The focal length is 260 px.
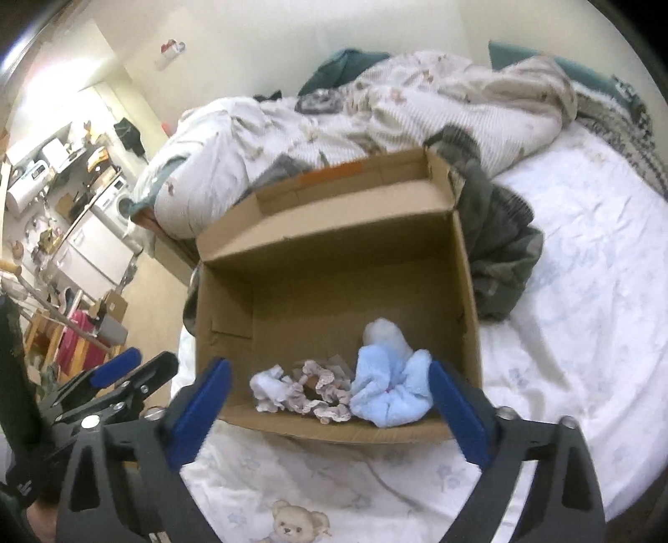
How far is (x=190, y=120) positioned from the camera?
0.82 m

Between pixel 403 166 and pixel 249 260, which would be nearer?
pixel 249 260

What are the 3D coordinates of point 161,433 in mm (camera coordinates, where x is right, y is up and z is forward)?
(-54, -45, 58)

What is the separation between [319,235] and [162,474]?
21.9cm

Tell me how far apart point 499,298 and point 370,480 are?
24.3 centimetres

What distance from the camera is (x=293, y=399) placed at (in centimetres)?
25.7

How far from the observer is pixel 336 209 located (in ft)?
0.93

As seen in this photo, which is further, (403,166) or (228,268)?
(403,166)

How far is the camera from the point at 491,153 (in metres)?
0.35

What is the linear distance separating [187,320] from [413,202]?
36.3 cm

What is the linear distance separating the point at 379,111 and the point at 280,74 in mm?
1225

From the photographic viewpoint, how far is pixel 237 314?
1.084 feet

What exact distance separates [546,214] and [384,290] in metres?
0.32

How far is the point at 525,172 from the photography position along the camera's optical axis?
0.37 meters

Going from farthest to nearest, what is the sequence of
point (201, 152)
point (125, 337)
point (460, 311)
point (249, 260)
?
1. point (125, 337)
2. point (201, 152)
3. point (249, 260)
4. point (460, 311)

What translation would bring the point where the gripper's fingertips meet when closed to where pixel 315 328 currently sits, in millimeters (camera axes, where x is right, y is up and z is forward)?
(-22, -13, 190)

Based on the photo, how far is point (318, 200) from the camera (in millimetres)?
383

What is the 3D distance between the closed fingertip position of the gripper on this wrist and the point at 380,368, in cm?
10.3

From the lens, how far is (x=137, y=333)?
1.41m

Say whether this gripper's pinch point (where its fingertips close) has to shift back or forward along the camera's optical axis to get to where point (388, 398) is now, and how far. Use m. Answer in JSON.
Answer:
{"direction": "forward", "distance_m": 0.080}

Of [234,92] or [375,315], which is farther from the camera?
[234,92]

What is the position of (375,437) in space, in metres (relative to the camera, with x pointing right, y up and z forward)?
(0.035, -0.118, 0.179)

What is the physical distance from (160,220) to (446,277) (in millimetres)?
588

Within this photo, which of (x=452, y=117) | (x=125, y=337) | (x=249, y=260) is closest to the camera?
(x=249, y=260)

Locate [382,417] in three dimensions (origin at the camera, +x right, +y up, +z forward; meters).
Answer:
(0.044, -0.111, 0.200)

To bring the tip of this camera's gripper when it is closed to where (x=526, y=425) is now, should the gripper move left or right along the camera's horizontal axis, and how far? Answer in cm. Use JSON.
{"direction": "right", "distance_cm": 6.0}

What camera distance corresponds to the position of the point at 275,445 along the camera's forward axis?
0.886 feet
